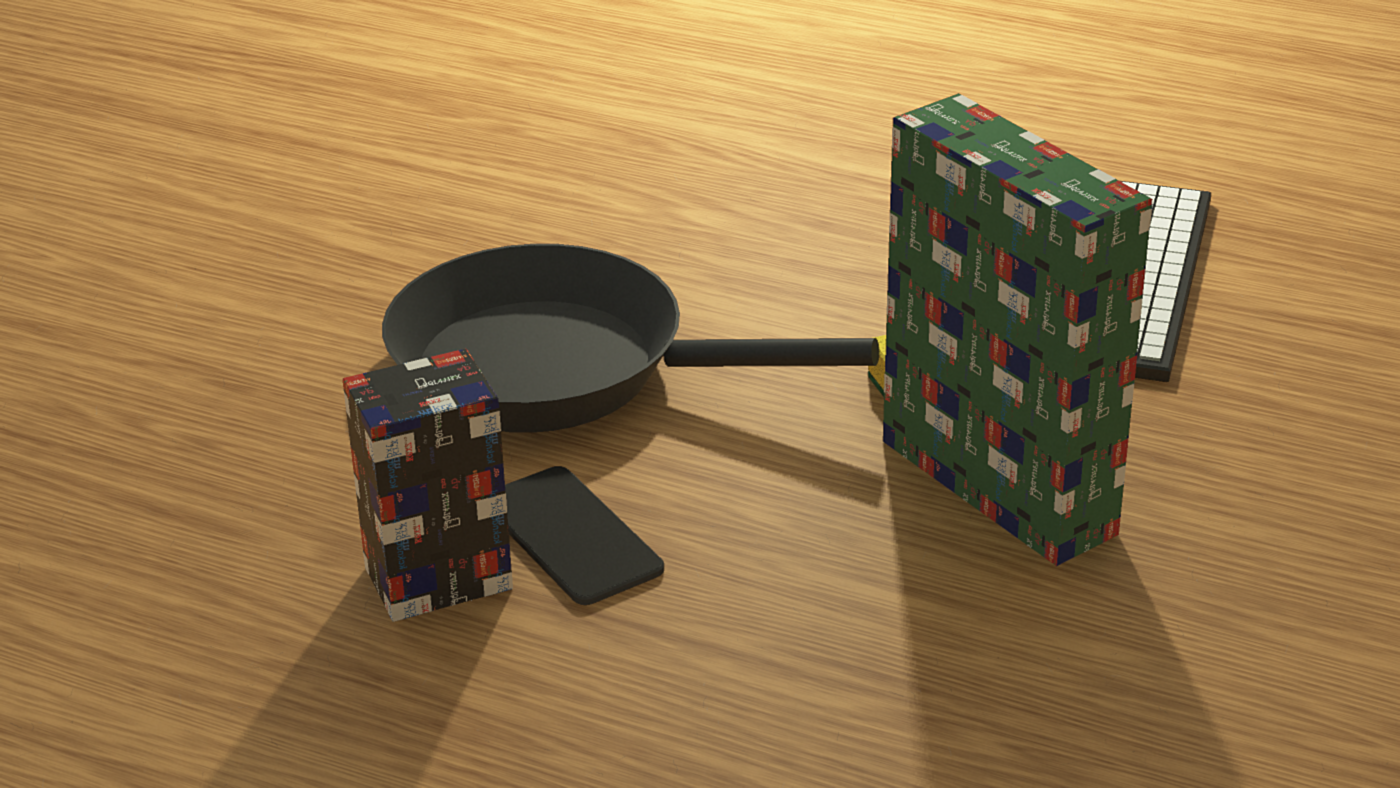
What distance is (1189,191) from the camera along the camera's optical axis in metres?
2.140

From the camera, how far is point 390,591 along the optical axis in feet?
5.473

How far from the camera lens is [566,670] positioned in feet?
5.373

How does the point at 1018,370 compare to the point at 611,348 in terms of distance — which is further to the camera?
the point at 611,348

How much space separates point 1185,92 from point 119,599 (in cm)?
117.3

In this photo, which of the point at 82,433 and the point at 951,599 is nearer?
the point at 951,599

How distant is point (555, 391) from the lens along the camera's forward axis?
1915 mm

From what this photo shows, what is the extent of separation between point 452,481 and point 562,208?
577 millimetres

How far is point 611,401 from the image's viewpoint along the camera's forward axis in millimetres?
1874

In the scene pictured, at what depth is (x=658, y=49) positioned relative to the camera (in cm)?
243.7

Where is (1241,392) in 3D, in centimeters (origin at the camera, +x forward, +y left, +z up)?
(190.4, -43.0, 0.1)

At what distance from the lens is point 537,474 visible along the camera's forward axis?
181.4 cm

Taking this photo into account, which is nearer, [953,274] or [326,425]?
[953,274]

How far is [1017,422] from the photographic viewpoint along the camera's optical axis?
5.580 feet

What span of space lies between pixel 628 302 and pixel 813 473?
0.266 meters

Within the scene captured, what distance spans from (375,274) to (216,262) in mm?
144

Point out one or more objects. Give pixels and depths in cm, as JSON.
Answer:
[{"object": "phone", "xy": [577, 537], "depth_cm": 174.8}]

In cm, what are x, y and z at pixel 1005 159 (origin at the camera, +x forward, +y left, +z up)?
(164.2, -20.9, 16.1)
